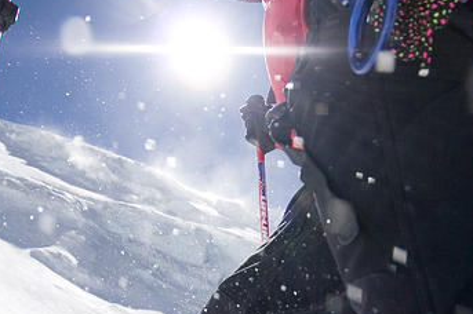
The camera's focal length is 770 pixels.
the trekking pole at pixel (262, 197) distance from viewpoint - 1.2 m
